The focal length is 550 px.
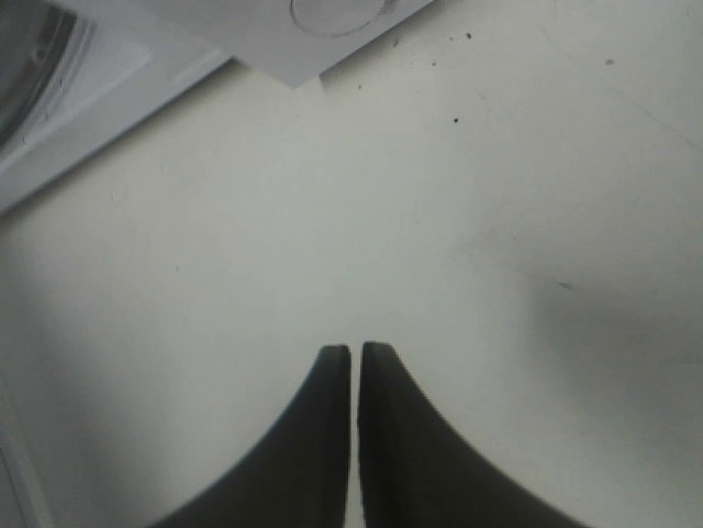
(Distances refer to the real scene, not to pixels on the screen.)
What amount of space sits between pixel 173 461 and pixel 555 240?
21.2 cm

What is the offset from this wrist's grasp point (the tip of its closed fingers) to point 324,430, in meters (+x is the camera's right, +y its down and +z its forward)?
(-0.004, -0.003, -0.039)

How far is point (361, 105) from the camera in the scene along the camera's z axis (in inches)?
9.46

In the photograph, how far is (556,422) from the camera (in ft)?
0.595

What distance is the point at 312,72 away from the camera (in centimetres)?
22.4

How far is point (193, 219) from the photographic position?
29.0 cm

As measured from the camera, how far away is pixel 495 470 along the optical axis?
7.3 centimetres

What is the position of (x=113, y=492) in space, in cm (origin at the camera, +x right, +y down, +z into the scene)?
(-12.7, 13.4, 29.7)

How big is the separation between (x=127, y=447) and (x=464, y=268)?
210mm

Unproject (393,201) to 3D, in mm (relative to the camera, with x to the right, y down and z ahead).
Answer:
(18, -17, 225)

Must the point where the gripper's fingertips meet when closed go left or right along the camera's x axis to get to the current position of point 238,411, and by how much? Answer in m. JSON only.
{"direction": "left", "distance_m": 0.053}

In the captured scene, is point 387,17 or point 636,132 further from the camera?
point 387,17

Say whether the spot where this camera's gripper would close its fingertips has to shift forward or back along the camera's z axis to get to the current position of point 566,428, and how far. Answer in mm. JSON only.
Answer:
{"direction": "forward", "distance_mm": 59}

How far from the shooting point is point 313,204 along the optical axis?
0.815ft

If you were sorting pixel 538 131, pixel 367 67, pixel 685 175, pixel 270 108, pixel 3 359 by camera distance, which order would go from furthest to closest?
1. pixel 3 359
2. pixel 270 108
3. pixel 367 67
4. pixel 538 131
5. pixel 685 175

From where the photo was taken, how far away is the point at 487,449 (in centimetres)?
19.2

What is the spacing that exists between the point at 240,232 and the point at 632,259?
0.173 m

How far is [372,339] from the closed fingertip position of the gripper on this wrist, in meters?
0.103

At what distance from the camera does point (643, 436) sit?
168 mm

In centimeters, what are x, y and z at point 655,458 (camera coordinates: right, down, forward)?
(9.1, 6.4, 16.6)

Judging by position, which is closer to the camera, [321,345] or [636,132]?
[636,132]

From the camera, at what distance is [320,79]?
10.00 inches

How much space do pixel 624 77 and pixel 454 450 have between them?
0.154m

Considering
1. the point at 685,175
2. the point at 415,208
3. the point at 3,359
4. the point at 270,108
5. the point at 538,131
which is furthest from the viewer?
the point at 3,359

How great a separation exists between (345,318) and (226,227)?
0.085 metres

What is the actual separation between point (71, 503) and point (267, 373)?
6.40 inches

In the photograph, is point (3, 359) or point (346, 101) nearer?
point (346, 101)
